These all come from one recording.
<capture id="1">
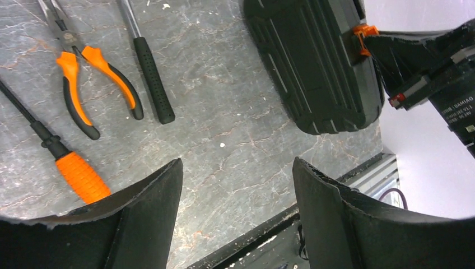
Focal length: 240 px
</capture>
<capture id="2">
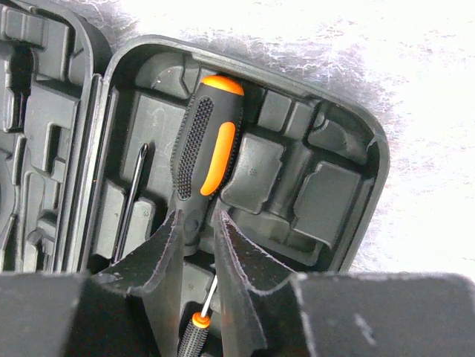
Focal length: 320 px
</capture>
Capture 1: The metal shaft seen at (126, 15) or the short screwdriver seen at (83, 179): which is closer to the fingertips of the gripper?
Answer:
short screwdriver
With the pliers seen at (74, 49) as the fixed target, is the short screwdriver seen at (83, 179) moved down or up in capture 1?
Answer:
up
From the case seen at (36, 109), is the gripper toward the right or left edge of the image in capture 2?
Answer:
right
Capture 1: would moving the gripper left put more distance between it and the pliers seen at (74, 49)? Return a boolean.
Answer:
False
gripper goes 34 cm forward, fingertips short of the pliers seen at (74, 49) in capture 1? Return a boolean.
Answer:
False
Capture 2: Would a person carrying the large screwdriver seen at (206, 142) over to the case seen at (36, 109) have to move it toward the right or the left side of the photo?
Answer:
left
